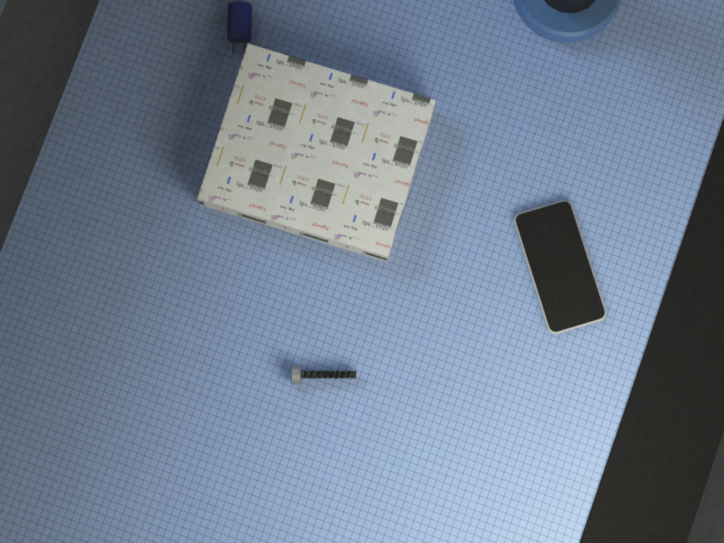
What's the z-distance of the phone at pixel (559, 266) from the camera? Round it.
Approx. 2.0 m.
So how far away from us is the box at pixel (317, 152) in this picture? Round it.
Approx. 1.9 m.
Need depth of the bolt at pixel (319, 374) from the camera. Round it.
Approx. 1.9 m.
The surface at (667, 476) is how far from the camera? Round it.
Approx. 2.9 m.
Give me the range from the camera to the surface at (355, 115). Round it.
Approx. 1.9 m.
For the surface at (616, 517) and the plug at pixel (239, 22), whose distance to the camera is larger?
The surface at (616, 517).
